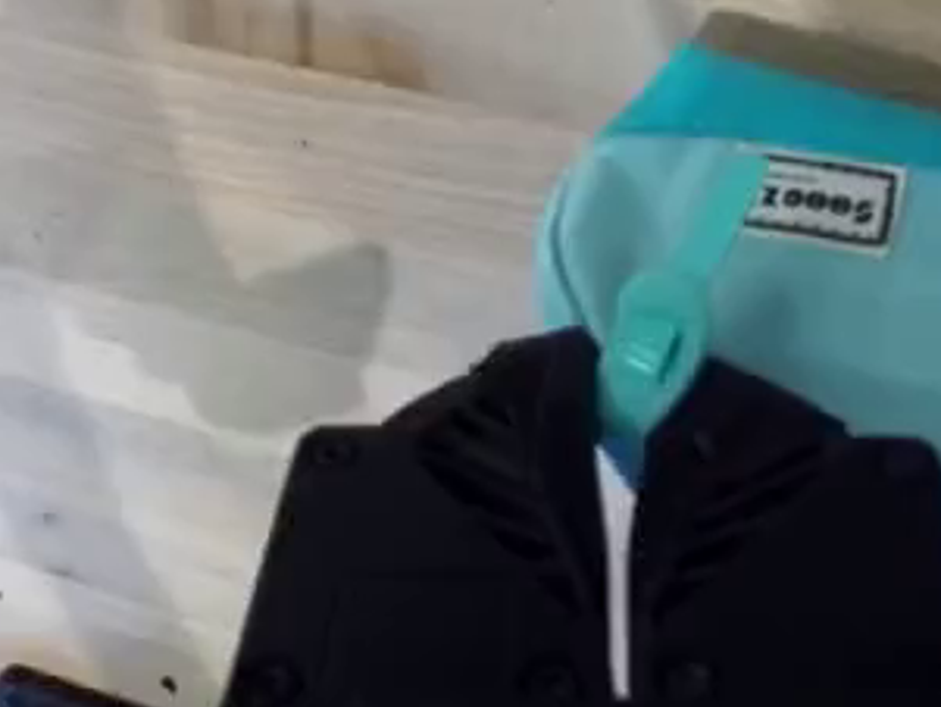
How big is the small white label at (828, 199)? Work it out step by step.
Physical size: about 2.5 cm
Edge pixels: (763, 187), (896, 212)
Size in the image = sqrt((896 - 763)^2 + (212 - 187)^2) = 135 px
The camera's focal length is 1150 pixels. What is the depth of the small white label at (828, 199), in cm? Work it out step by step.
Depth = focal length * physical size / size in the image = 1150 * 2.5 / 135 = 21.3 cm
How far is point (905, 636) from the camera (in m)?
0.130
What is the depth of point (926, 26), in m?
0.264
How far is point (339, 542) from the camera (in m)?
0.150
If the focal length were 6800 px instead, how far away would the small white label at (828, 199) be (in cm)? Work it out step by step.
Depth = focal length * physical size / size in the image = 6800 * 2.5 / 135 = 125.9 cm
